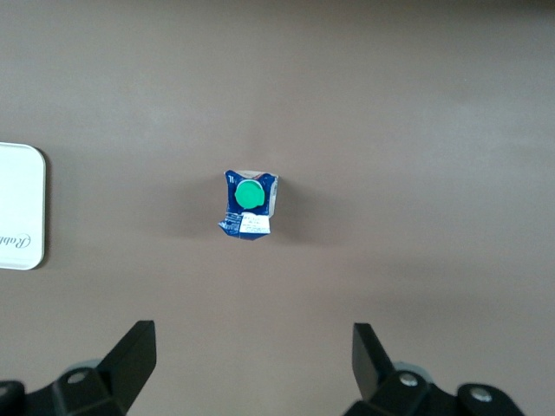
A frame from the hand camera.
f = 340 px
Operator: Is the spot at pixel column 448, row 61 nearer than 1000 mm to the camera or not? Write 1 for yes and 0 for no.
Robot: 1
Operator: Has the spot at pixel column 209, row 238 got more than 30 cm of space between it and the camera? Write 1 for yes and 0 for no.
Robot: 1
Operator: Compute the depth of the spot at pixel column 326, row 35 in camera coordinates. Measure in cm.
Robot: 55.4 cm.
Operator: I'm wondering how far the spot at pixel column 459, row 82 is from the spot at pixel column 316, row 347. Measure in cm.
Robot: 52.6 cm.
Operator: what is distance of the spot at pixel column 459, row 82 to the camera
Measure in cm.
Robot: 56.2 cm.
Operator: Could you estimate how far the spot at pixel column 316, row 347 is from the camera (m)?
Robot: 0.615 m.
